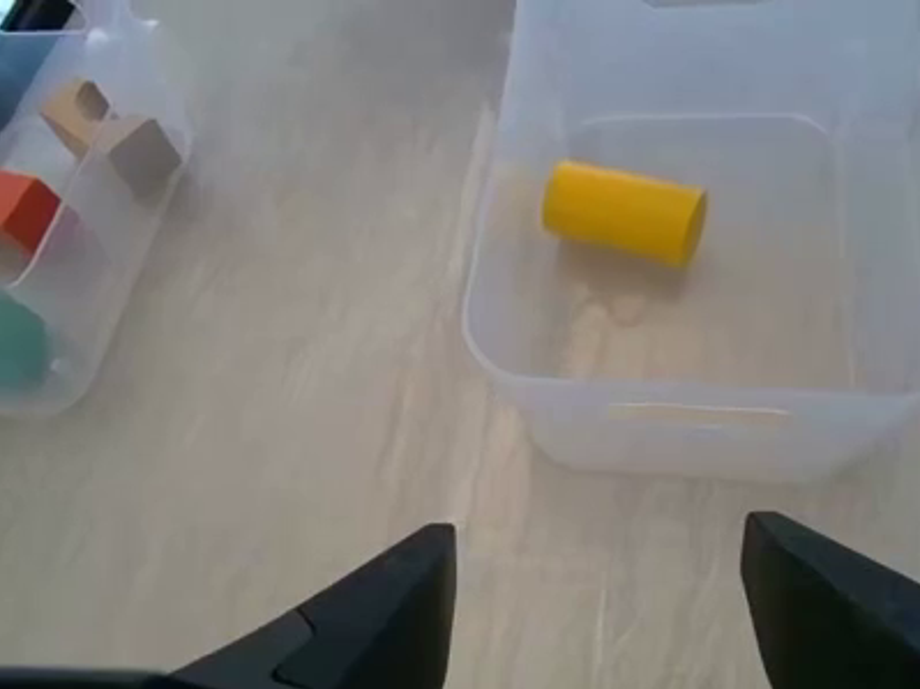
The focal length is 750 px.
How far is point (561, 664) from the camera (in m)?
0.250
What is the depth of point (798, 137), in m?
0.329
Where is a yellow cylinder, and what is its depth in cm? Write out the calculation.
Position in the image: (626, 208)
Edges: (542, 195), (699, 230)
Apparent size = √((699 - 542)² + (230 - 195)²) = 161 px
True size ≈ 6.4 cm
Depth = focal length · true size / apparent size = 750 · 6.4 / 161 = 29.8 cm
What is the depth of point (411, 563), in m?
0.086
